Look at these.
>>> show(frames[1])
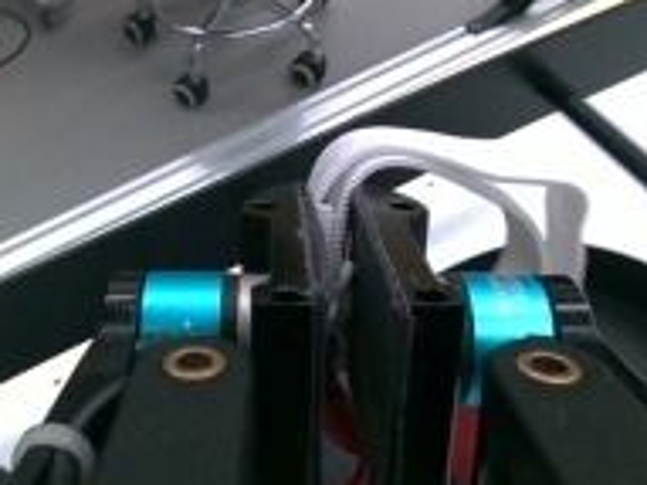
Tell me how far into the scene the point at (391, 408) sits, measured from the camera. Roughly 8.4 cm.
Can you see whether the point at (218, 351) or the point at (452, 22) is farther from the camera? I think the point at (452, 22).
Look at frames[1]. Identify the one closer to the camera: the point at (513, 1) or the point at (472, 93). The point at (472, 93) is nearer the lens.
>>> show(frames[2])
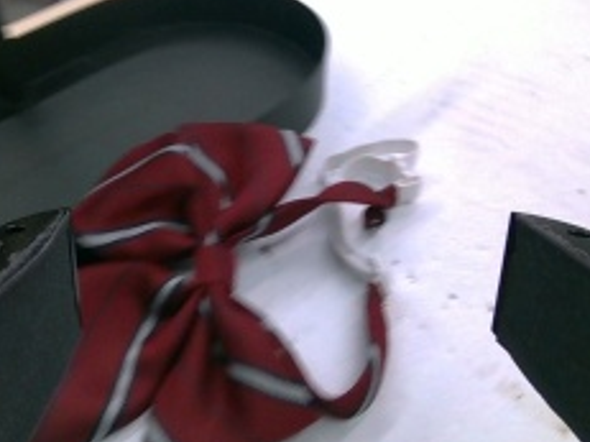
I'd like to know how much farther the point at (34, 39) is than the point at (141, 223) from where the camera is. Approximately 9.3 cm.
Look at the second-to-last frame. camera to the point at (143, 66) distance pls About 139.3 cm from the camera.
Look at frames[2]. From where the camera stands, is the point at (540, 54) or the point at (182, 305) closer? The point at (182, 305) is nearer the lens.
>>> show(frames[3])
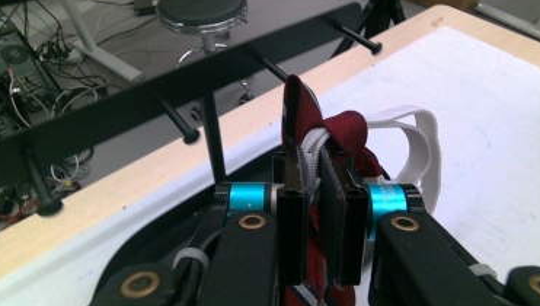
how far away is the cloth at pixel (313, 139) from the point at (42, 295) Looks like 31.0 cm.
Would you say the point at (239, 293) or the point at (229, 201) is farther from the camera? The point at (229, 201) sits farther back.
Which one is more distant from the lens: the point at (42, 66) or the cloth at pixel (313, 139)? The point at (42, 66) is farther.
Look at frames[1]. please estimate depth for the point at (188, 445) 5.9 cm or so.
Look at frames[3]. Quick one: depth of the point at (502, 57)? It's 49.5 cm away.
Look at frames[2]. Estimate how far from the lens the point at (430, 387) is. I'd estimate 19.4 cm.
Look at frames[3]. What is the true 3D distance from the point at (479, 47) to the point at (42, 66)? That's roughly 158.3 cm.
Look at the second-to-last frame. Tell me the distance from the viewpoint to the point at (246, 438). I'd estimate 17.4 cm.
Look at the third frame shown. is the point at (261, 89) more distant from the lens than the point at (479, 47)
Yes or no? Yes
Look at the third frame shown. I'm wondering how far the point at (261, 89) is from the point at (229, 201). About 148.0 cm.
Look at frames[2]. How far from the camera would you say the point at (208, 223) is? The point at (208, 223) sits about 20.7 cm away.
